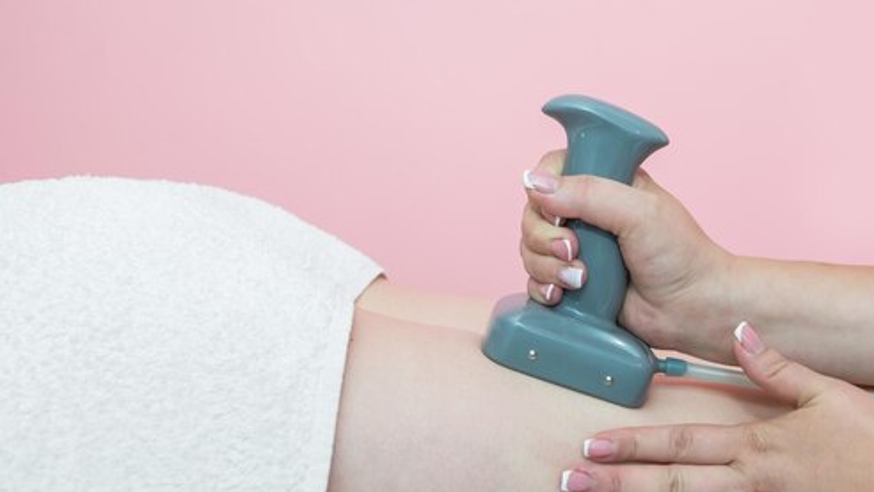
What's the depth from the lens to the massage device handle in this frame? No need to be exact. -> 0.80 meters.
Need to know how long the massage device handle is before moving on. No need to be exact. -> 0.11 meters.
